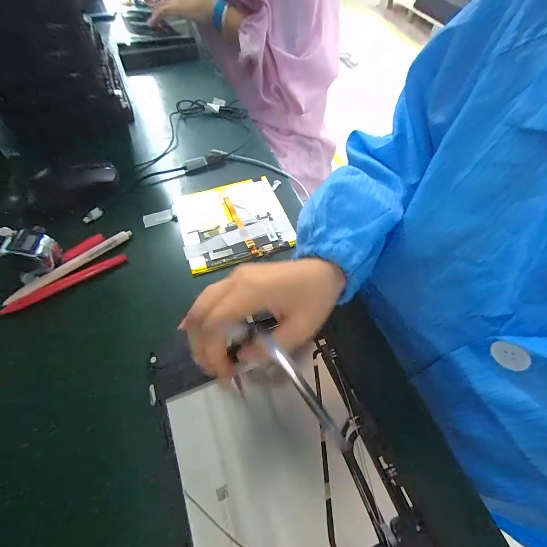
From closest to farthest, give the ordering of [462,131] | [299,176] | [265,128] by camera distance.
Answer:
[462,131] < [265,128] < [299,176]

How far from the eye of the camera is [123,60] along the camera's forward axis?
570 mm

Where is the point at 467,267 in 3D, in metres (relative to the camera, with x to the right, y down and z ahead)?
(0.135, -0.004, 0.199)

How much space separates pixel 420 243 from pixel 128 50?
663 millimetres

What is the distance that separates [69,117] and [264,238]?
337 millimetres

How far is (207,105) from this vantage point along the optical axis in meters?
0.476

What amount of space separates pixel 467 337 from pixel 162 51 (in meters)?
0.705

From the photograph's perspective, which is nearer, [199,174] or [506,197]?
[506,197]

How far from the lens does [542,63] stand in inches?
6.11

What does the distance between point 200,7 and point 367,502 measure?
84.7 centimetres

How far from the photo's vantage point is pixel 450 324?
0.215 metres

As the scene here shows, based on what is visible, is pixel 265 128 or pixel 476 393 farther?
pixel 265 128

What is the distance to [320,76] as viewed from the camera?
600 millimetres

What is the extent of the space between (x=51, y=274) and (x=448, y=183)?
1.241 ft

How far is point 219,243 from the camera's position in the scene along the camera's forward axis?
0.331 metres

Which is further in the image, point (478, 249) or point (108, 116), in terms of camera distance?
point (108, 116)

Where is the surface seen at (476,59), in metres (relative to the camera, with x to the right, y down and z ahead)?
(0.146, -0.154, 0.207)

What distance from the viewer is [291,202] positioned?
0.383m

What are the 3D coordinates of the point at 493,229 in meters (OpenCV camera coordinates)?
(0.141, -0.028, 0.183)

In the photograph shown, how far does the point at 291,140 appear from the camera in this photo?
79.4cm

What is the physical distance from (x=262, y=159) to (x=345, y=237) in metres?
0.246

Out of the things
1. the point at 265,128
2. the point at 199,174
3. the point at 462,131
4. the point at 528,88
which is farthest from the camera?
the point at 265,128

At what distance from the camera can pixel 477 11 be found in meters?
0.205
